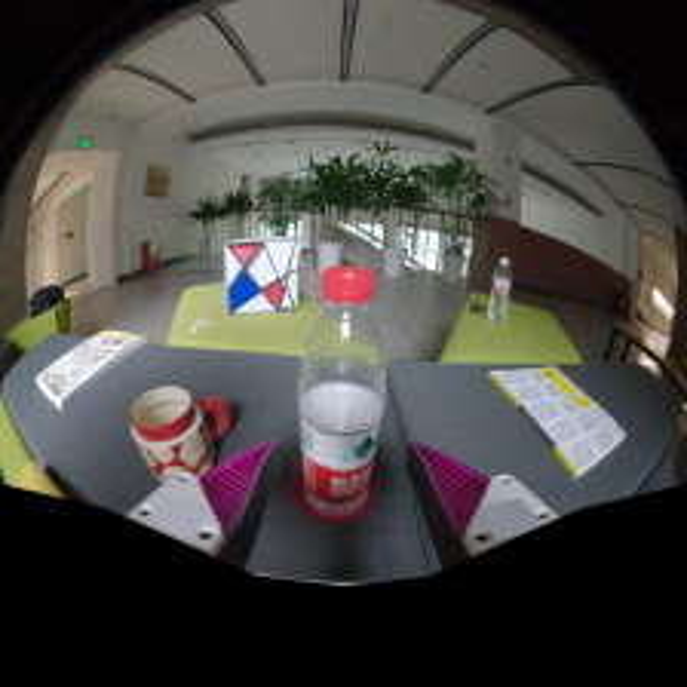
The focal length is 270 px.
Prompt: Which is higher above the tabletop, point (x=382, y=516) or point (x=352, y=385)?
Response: point (x=352, y=385)

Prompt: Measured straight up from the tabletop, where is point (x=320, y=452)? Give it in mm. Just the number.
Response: 107

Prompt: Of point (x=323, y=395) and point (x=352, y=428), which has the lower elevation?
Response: point (x=352, y=428)

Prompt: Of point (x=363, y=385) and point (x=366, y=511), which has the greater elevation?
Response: point (x=363, y=385)

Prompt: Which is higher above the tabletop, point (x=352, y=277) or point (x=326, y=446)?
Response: point (x=352, y=277)

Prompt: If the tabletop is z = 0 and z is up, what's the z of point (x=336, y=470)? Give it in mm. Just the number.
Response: 88

